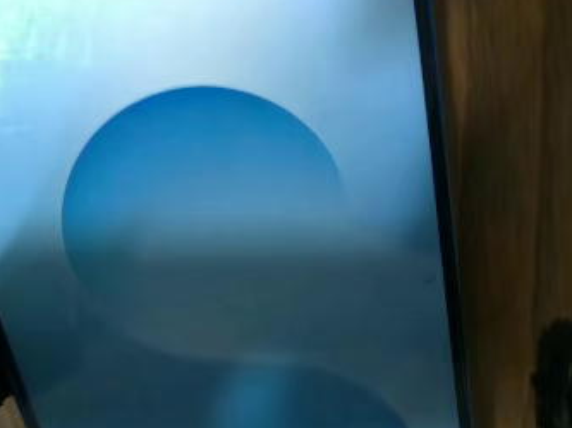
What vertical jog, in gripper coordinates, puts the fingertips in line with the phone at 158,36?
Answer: up 5.2cm
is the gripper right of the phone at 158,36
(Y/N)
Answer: Y
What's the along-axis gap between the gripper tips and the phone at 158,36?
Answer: approximately 0.6cm
